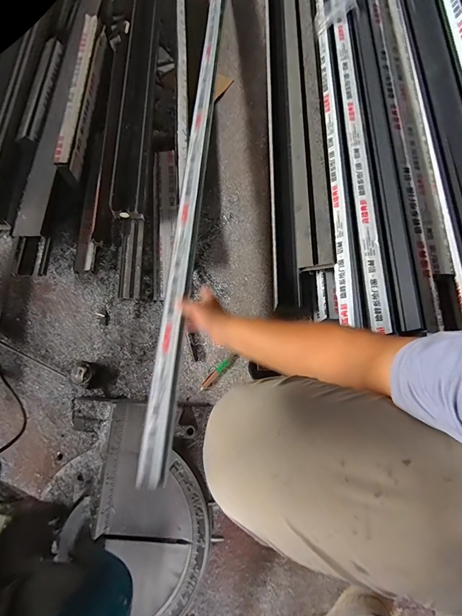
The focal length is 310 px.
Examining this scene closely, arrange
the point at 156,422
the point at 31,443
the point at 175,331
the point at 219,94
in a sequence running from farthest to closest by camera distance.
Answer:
1. the point at 219,94
2. the point at 31,443
3. the point at 175,331
4. the point at 156,422

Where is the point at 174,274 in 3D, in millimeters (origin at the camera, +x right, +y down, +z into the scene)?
(-119, -70, 656)

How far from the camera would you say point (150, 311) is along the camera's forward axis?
768 mm

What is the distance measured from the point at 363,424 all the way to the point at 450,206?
2.250ft

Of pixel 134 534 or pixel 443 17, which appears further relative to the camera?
pixel 443 17

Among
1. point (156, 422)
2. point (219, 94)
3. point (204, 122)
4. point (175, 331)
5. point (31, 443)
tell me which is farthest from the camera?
point (219, 94)

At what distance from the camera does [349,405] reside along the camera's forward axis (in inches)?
10.82

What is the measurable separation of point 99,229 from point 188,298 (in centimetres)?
32.2

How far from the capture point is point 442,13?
862 millimetres

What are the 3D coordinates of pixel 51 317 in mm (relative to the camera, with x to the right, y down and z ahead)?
(-450, 25, 775)

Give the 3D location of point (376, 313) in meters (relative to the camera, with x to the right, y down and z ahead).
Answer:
(0.286, 0.010, 0.614)

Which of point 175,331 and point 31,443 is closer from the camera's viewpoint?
point 175,331

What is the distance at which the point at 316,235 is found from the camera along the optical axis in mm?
717

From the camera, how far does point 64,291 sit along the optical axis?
79.5 cm

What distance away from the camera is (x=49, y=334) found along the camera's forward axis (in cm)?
76.4

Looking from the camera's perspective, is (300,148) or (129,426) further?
(300,148)

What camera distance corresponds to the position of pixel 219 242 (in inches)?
32.62

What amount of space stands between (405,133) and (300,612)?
42.53 inches

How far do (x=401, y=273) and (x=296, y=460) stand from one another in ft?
1.70

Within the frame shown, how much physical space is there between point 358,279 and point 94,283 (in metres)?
0.63

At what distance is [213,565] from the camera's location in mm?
620

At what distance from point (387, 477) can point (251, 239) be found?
0.67 meters

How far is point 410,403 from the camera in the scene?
0.28m
